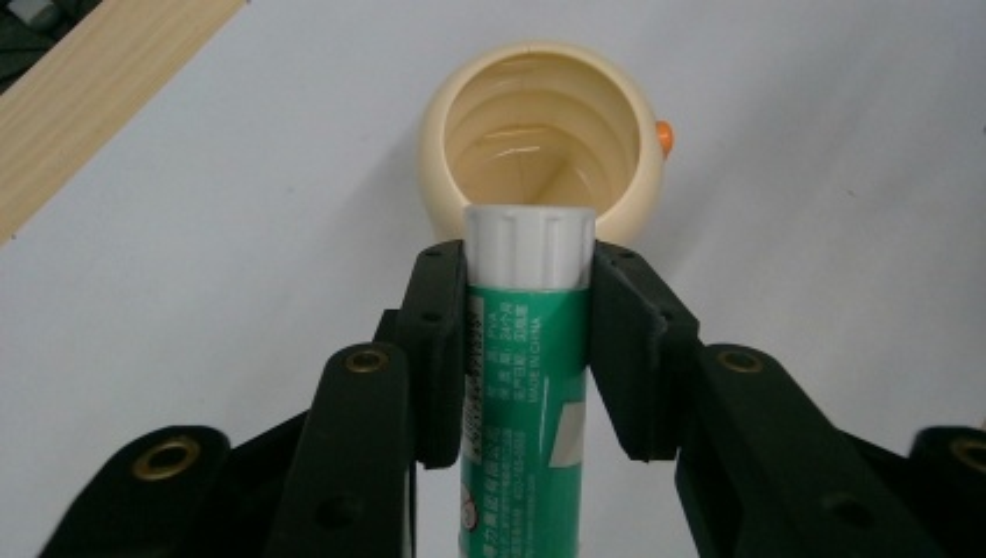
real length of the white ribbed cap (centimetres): 2.4
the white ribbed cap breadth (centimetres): 1.5
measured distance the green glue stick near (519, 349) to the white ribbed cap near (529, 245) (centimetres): 1.9
